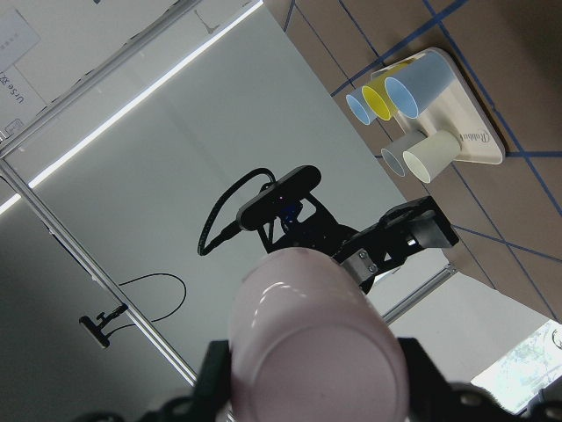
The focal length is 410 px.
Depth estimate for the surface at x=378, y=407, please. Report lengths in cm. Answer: I'd say 12.5 cm.
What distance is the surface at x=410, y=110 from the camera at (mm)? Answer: Maybe 648 mm.
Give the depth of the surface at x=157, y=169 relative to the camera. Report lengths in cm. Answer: Looks like 237.1 cm.
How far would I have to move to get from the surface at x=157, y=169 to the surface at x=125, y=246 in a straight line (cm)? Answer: The distance is about 49.6 cm.
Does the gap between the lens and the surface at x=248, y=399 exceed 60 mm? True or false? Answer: True.
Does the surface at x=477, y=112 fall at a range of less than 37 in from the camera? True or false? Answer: True.
